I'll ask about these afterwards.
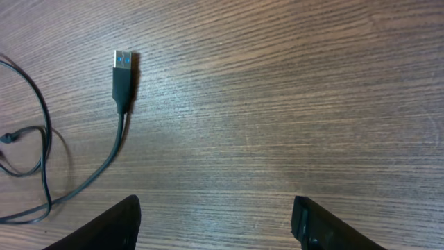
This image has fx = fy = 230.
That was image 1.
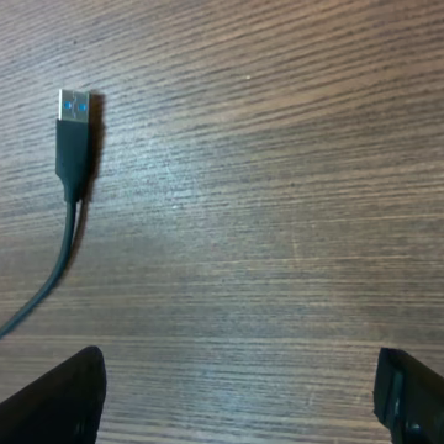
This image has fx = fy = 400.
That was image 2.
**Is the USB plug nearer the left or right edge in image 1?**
left

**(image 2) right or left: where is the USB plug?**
left

